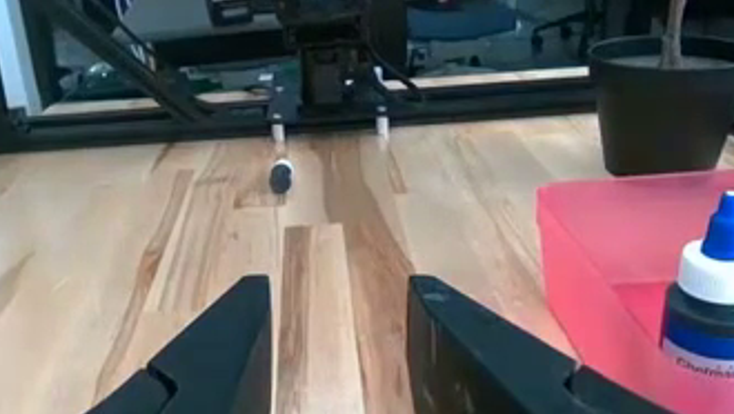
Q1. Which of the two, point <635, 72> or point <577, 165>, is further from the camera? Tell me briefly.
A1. The more distant is point <577, 165>.

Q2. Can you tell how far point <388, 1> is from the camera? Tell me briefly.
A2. It's roughly 58.0cm from the lens.

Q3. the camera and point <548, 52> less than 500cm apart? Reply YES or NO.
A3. YES

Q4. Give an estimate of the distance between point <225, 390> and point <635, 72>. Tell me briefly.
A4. roughly 54.6cm

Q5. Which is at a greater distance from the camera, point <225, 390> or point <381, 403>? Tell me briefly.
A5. That's point <381, 403>.

